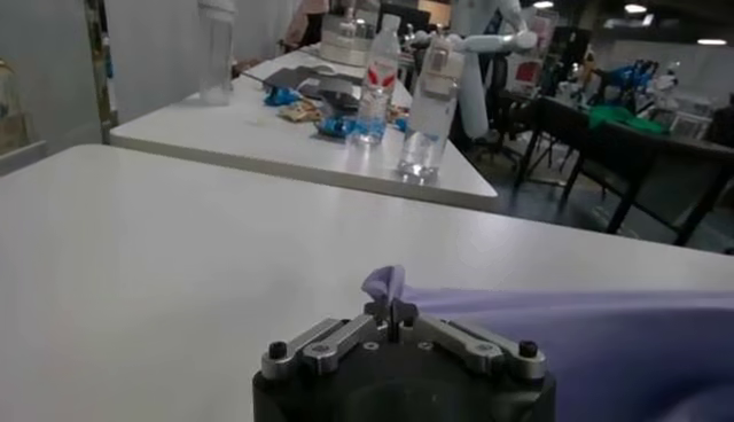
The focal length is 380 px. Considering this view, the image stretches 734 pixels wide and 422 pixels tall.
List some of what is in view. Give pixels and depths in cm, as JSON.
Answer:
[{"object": "purple tuft", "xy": [387, 283], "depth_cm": 26.0}]

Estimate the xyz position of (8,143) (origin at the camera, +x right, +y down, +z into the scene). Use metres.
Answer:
(-0.502, -0.102, 0.525)

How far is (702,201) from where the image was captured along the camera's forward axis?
6.952ft

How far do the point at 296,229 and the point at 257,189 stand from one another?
97 millimetres

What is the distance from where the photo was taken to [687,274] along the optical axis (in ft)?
1.568

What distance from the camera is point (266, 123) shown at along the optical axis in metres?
0.723

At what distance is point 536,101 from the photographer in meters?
2.893

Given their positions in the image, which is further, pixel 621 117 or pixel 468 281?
pixel 621 117

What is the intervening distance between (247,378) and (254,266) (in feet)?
0.375

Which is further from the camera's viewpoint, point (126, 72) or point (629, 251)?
point (126, 72)

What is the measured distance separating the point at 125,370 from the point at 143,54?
2159 mm

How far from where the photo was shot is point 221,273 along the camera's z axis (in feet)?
1.015

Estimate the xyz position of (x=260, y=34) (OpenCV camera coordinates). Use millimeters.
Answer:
(-1112, -1898, 3925)

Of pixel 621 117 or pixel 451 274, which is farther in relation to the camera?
pixel 621 117

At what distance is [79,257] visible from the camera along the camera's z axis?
0.959ft

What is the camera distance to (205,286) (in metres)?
0.292

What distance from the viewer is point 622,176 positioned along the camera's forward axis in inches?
82.73

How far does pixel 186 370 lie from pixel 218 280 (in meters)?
0.088
